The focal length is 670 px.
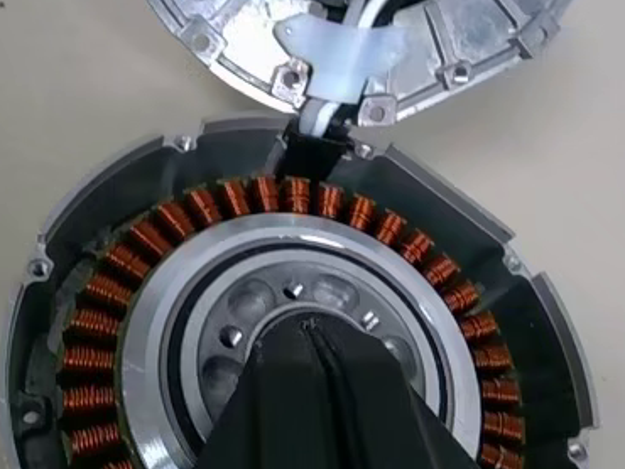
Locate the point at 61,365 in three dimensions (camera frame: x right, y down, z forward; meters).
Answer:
(-0.036, 0.019, 0.092)

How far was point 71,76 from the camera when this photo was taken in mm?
143

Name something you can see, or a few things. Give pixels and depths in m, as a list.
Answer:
- white connector (340, 54): 0.118 m
- motor housing (179, 345): 0.097 m

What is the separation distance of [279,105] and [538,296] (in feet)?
0.185

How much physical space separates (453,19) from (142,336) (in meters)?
0.079

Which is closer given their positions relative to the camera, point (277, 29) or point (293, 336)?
point (293, 336)

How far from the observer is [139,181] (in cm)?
10.7

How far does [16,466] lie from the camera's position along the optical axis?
0.249 feet

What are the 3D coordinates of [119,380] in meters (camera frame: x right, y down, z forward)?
(-0.028, 0.021, 0.092)

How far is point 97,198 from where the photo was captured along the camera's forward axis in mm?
101

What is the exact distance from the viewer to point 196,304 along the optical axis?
0.101 meters

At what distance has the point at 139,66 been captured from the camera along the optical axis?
0.494 ft

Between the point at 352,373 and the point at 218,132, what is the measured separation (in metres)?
0.056

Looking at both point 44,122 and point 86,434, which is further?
point 44,122

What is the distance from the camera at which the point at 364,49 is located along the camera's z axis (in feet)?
0.392

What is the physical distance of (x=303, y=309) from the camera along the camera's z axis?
10.7 centimetres

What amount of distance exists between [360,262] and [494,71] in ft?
0.146
